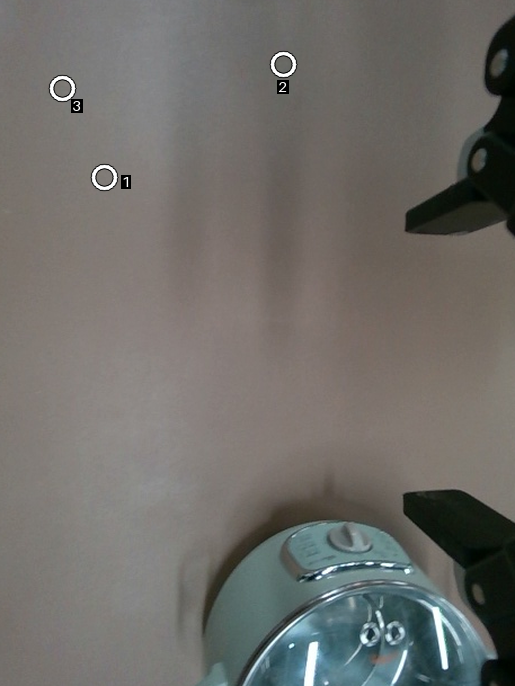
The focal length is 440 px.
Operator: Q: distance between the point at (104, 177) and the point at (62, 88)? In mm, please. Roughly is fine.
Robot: 94
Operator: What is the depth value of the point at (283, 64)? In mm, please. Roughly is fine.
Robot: 468
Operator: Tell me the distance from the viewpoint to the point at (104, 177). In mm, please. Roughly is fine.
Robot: 436
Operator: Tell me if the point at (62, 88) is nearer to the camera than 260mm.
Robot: no
